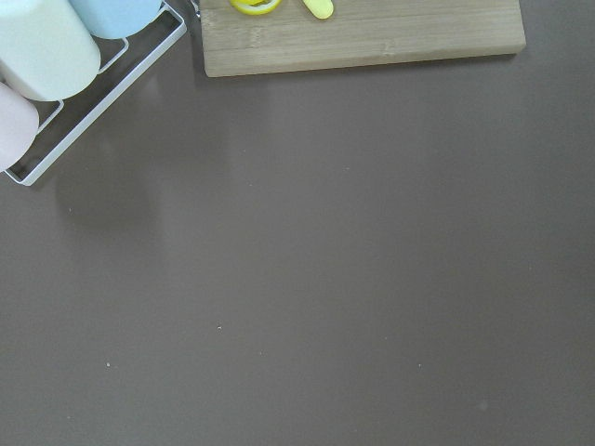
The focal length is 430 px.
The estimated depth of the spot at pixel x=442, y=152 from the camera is 17.4 inches.
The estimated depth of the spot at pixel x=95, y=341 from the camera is 16.0 inches.
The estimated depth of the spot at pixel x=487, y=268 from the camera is 16.9 inches.
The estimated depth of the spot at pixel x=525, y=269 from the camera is 17.0 inches.
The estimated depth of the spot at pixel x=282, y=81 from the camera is 17.4 inches.
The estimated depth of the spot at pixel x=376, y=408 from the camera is 16.2 inches.
